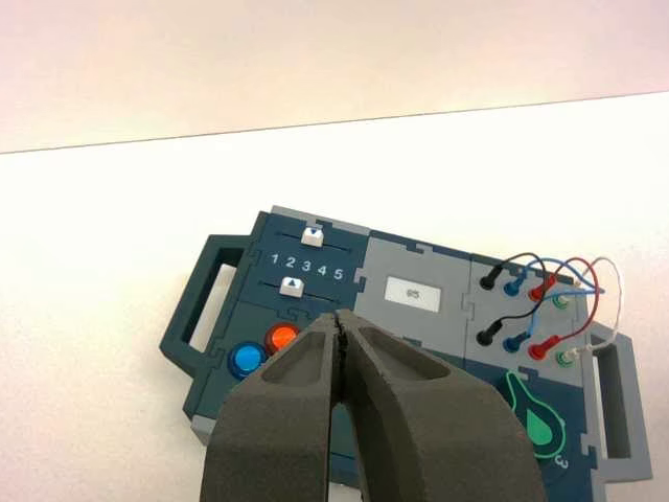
### what depth is the top slider at 313,237 at
A rough figure will do.
I'd estimate 425 millimeters.

### what depth is pixel 620,106 at
A rough figure will do.
I'd estimate 744 millimeters.

### what depth is pixel 245,360 at
A rough figure will do.
I'd estimate 351 millimeters.

### what depth is pixel 523,449 at
A rough figure will do.
I'd estimate 72 millimeters.

